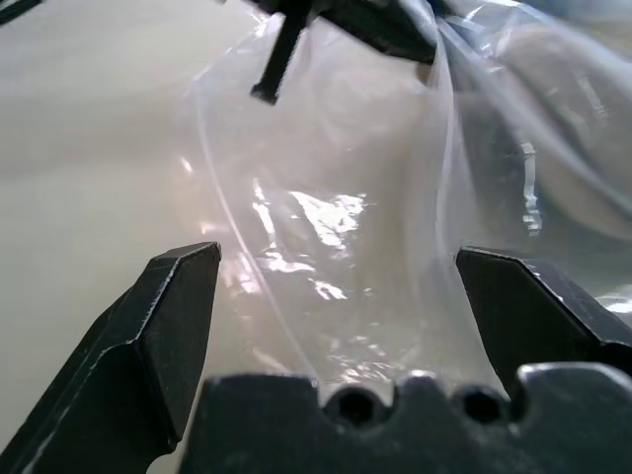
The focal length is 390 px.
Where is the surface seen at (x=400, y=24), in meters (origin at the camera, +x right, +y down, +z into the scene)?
(0.038, -0.091, 0.167)

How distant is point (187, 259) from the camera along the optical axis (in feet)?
0.256

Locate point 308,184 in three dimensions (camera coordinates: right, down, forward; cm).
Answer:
(-0.2, -2.6, 19.9)

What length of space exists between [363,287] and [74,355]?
0.124 m

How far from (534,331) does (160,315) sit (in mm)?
65

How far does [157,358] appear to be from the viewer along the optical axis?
61mm

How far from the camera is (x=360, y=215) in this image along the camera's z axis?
190mm

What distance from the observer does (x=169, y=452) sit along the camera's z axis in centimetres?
6.6

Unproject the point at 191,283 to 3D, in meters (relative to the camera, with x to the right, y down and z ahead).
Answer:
(-0.024, 0.010, 0.078)

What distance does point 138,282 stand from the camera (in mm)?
68

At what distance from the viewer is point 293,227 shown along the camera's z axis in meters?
0.182

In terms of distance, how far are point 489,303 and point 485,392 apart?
1.44 inches

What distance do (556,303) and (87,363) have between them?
73 millimetres

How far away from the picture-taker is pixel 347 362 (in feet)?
0.475

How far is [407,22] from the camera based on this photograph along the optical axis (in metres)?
0.167

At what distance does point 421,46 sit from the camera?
173mm
